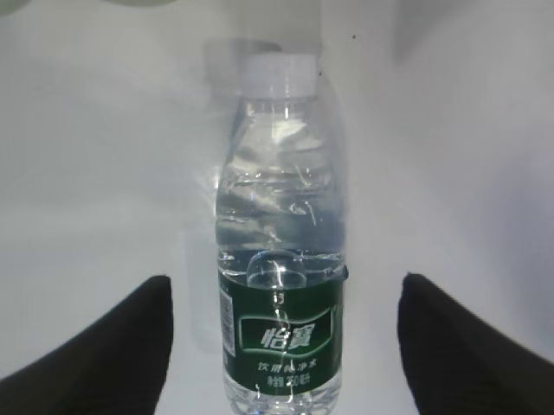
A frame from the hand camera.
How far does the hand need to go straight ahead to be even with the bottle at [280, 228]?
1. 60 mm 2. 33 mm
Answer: 1
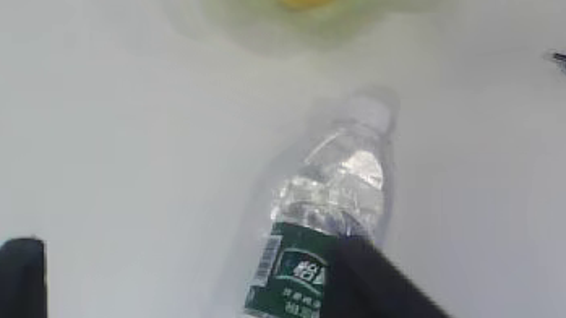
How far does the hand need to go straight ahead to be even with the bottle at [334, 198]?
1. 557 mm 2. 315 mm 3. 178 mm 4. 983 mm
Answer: 2
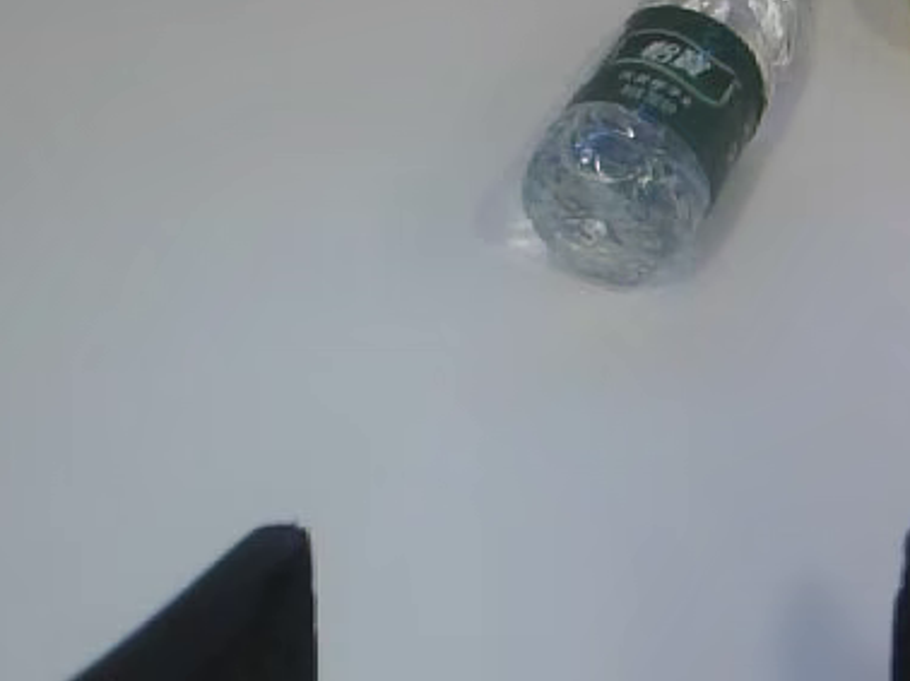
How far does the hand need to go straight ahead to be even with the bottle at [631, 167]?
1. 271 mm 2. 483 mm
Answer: 1
